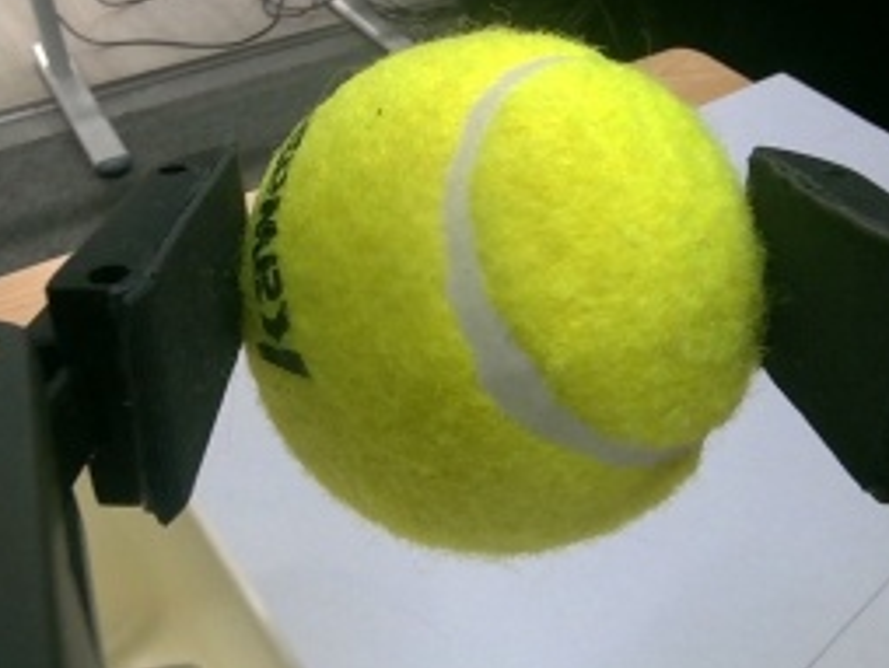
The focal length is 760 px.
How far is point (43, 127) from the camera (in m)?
1.639
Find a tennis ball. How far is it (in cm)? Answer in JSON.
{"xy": [502, 260], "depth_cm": 8.1}
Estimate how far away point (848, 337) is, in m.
0.085
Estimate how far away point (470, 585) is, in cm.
30.8
